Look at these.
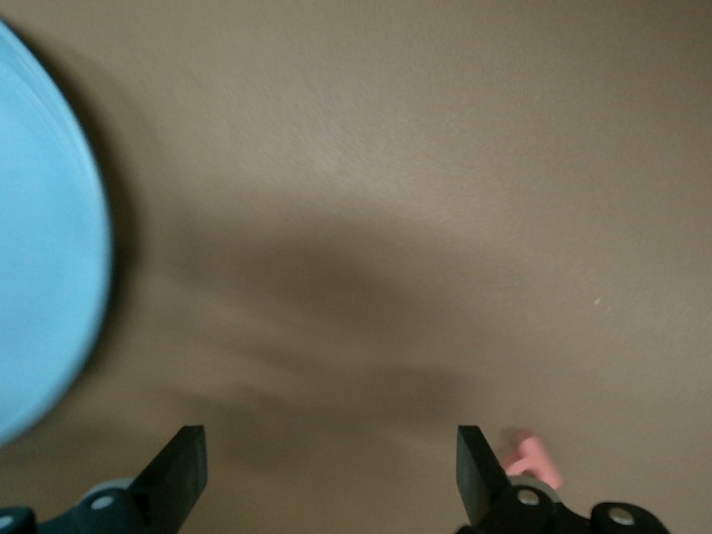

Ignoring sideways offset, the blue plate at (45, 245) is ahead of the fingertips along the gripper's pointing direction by 23 mm.
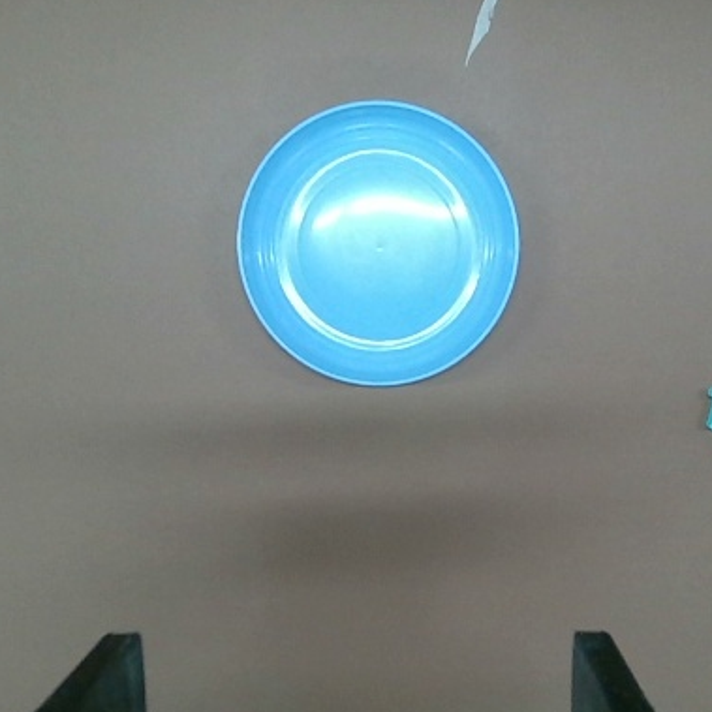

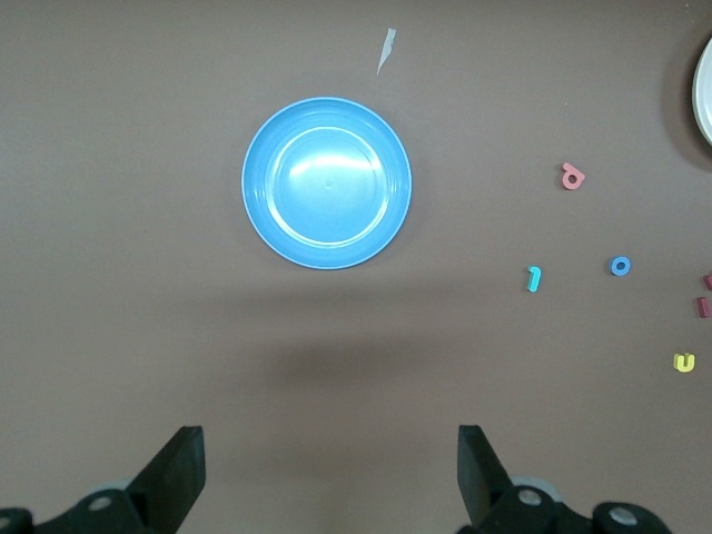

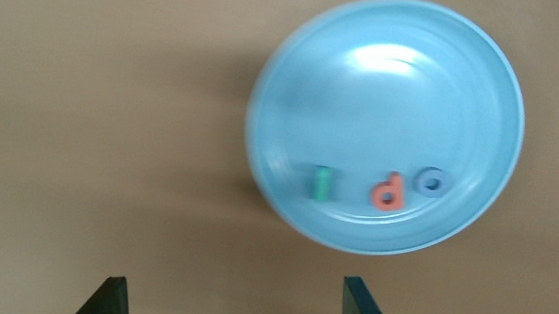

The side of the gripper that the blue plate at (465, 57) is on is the right.
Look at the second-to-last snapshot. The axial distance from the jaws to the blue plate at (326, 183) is 369 mm.
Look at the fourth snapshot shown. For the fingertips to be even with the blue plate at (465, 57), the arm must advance 112 mm.
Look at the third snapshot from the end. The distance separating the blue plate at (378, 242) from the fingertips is 396 mm.
